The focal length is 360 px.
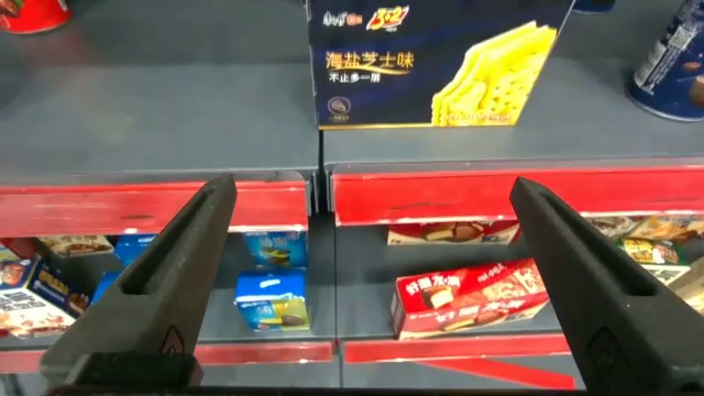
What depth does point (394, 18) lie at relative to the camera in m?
0.197

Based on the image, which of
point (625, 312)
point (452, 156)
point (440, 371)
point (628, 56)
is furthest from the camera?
point (440, 371)

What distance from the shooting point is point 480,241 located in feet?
2.050

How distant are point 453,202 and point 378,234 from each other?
405 mm

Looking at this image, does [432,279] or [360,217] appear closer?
[360,217]

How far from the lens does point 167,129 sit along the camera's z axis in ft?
0.841

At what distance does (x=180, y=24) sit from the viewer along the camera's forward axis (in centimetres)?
34.8

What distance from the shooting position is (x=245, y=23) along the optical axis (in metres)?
0.350

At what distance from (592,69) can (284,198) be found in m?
0.281

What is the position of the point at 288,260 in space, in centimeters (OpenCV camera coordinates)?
(-9.7, 10.2, 57.0)

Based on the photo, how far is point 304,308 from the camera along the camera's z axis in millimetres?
480

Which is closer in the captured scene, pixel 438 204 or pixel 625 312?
pixel 625 312

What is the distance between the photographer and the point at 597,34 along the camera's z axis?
1.108 ft

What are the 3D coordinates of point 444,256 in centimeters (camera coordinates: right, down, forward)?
(16.3, 10.4, 61.3)

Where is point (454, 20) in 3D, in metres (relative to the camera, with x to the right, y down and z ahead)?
(0.059, -0.098, 0.199)

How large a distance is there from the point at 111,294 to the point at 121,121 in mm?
233

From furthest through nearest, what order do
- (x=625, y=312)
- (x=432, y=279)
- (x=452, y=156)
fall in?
(x=432, y=279), (x=452, y=156), (x=625, y=312)

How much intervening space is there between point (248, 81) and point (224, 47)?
0.059 meters

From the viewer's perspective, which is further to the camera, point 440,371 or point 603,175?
point 440,371

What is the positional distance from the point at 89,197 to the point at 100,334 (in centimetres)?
21.3

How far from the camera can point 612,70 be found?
0.987ft

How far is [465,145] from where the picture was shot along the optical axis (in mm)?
245

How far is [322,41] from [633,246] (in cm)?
49.4
